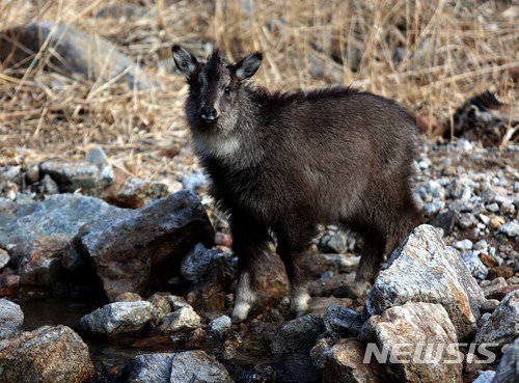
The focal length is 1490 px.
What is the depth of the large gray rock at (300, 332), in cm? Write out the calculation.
Edges: (271, 341), (324, 330)
Actual span ≈ 37.0 cm
Span in the image = √((324 - 271)² + (341 - 330)²) = 54 px
Distance = focal length · actual span / span in the image = 1490 · 37.0 / 54 = 1020.9 cm
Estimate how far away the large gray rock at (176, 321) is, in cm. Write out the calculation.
Edges: (157, 328), (200, 316)
Actual span ≈ 32.3 cm
Span in the image = √((200 - 157)² + (328 - 316)²) = 45 px
Distance = focal length · actual span / span in the image = 1490 · 32.3 / 45 = 1069.5 cm
